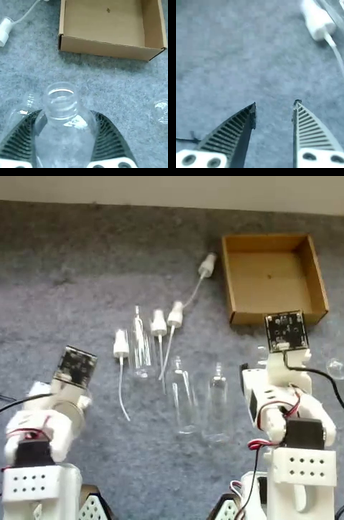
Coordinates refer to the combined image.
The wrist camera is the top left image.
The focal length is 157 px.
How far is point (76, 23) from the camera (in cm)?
26.7
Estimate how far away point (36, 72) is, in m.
0.231
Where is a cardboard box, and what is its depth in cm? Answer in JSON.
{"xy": [103, 49], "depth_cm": 23.2}
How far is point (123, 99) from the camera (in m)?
0.236
